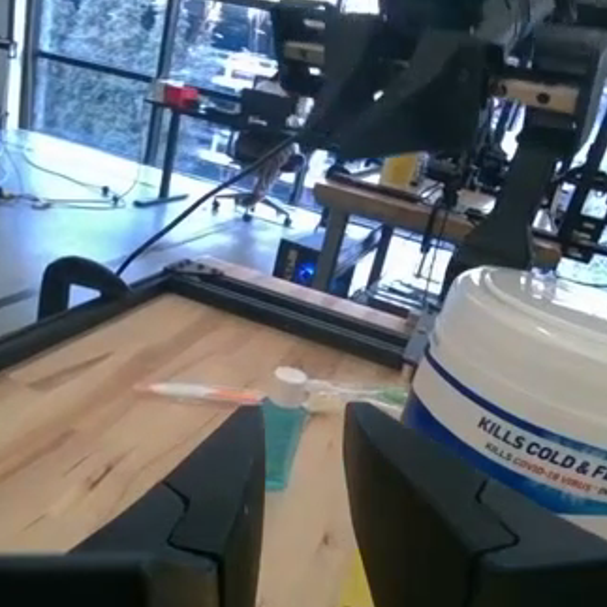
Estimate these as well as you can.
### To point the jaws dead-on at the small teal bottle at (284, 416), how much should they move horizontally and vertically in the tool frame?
right by 1.0cm, then down by 14.4cm

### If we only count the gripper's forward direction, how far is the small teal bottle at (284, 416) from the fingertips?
26.7cm

